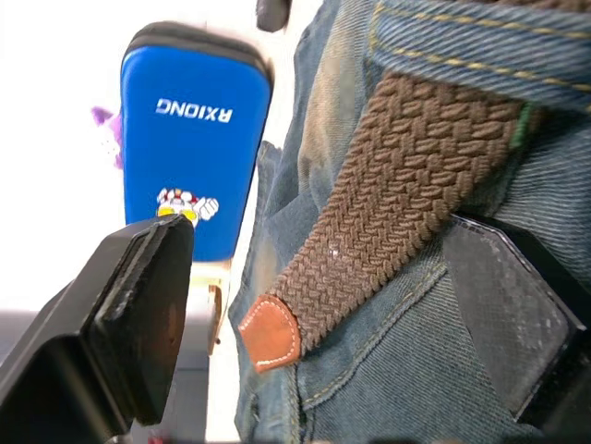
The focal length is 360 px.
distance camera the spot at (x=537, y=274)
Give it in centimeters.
Approximately 6.4 centimetres.

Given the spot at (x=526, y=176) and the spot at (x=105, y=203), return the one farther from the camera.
The spot at (x=105, y=203).

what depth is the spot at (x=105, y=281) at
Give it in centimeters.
Approximately 6.3 centimetres.

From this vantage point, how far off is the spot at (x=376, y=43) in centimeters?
Approximately 8.4 centimetres.

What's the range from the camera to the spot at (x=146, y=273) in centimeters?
Approximately 6.6 centimetres.

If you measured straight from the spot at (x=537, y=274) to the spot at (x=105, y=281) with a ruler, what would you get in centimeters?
Approximately 7.6 centimetres.

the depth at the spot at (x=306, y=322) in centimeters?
Approximately 14.5 centimetres.

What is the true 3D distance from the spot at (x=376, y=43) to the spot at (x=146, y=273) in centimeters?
Approximately 7.1 centimetres.

